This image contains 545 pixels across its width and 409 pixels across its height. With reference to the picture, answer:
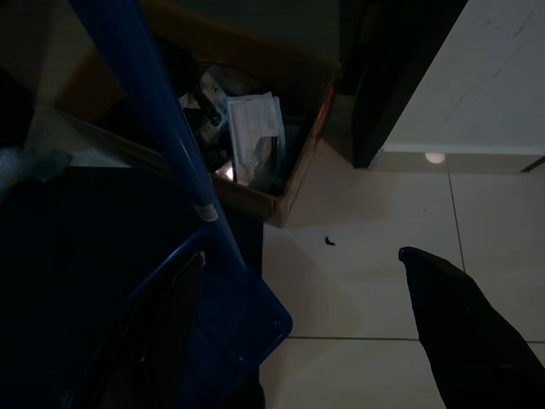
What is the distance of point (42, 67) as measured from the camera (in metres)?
0.832

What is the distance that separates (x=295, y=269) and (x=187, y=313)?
601 millimetres

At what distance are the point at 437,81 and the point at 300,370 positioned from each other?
0.540 meters

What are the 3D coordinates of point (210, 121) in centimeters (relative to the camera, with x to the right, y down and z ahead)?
(-11.4, -15.0, 65.7)

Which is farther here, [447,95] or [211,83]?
[211,83]

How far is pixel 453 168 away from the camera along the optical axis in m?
0.745

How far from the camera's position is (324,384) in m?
0.618

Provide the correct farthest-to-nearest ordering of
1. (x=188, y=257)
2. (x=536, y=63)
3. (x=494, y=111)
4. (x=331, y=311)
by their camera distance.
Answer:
1. (x=331, y=311)
2. (x=494, y=111)
3. (x=536, y=63)
4. (x=188, y=257)

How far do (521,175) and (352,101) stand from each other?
0.415m

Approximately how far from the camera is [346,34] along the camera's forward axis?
2.692 feet

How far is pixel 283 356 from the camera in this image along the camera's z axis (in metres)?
0.631

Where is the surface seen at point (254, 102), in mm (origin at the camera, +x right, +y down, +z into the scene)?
(-30, -180, 633)

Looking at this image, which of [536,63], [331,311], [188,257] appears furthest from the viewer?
[331,311]

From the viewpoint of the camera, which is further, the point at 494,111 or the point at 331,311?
the point at 331,311

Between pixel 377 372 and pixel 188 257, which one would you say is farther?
pixel 377 372

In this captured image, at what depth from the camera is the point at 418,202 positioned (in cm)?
73.9

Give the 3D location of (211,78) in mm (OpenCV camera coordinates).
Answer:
(-115, -237, 669)

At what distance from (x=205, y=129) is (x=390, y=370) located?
570 mm

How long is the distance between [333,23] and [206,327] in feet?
2.491

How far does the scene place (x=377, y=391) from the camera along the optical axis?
2.017ft

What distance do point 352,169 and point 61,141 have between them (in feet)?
2.168

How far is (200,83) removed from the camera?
670 mm

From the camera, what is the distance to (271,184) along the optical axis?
64.0cm
